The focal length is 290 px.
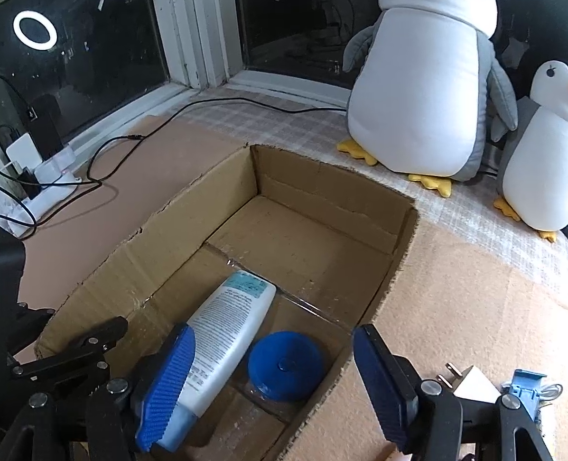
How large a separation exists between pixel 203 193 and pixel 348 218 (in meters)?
0.126

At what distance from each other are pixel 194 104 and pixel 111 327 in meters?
0.433

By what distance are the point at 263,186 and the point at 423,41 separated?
225 mm

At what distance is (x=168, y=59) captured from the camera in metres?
0.484

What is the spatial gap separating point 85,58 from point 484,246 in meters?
0.640

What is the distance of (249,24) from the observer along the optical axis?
462mm

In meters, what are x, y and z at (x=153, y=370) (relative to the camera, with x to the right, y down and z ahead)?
(-0.041, 0.043, 0.077)

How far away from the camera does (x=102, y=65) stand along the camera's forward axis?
38.8 cm

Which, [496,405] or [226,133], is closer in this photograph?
[496,405]

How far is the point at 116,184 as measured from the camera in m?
0.341

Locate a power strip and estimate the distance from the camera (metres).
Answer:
[55, 196], 0.315 metres

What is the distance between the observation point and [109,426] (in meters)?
0.050

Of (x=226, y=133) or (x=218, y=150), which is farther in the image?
(x=226, y=133)

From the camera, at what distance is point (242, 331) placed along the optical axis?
18.4cm

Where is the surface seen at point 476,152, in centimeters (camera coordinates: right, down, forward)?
(21.8, -9.3, 27.2)

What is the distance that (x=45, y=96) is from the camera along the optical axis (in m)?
0.328

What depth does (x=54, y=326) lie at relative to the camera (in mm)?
152

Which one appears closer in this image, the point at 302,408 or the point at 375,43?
the point at 302,408
